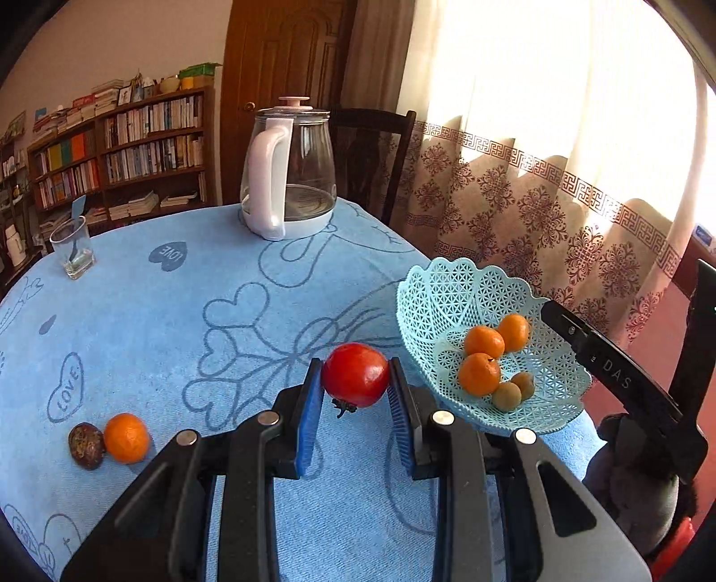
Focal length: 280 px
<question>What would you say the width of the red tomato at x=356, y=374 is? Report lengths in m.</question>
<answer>0.028</answer>
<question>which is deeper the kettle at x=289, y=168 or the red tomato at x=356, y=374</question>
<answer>kettle</answer>
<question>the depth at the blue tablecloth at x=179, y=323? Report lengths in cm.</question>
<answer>23.9</answer>
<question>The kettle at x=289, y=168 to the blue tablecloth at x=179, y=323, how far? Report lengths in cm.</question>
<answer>24.1</answer>
